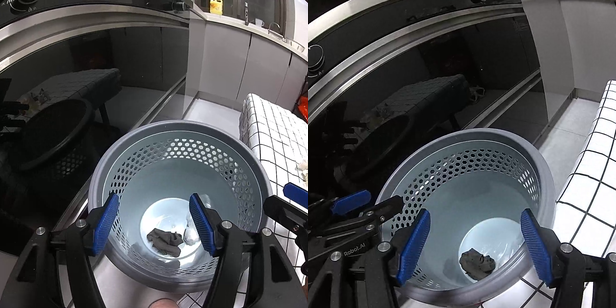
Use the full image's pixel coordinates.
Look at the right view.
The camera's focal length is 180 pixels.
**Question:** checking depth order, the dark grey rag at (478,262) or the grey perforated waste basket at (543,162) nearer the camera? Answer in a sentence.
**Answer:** The dark grey rag at (478,262) and the grey perforated waste basket at (543,162) differ in depth, and the closer of them is the grey perforated waste basket.

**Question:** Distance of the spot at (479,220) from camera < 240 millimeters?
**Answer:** no

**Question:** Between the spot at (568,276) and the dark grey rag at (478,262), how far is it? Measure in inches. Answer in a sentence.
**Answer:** The distance separating the dark grey rag at (478,262) and the spot at (568,276) is roughly 13.2 inches.

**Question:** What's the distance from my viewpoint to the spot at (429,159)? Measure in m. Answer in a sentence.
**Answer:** From the viewpoint of this photo, the spot at (429,159) is 0.325 meters away.

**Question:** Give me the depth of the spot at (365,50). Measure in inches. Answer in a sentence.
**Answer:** The camera is separated from the spot at (365,50) by 9.5 inches.

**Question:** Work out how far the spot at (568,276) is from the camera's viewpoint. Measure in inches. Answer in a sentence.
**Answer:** Looking through the camera, the spot at (568,276) is about 1.8 inches away.

